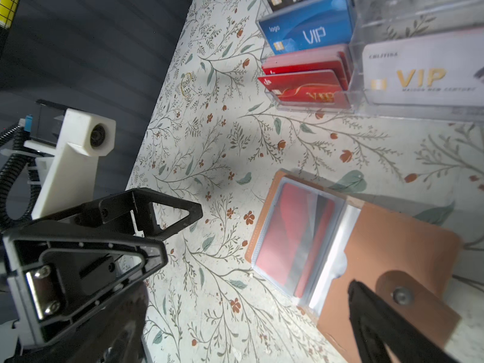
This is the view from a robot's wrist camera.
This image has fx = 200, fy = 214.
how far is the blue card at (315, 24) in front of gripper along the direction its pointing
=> 0.148m
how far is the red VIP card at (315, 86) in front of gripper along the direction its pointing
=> 0.141m
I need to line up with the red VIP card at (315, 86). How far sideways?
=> right: 0.063m
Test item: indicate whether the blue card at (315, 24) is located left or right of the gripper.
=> right
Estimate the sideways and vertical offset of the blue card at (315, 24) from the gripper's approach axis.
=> right: 0.059m, then up: 0.118m
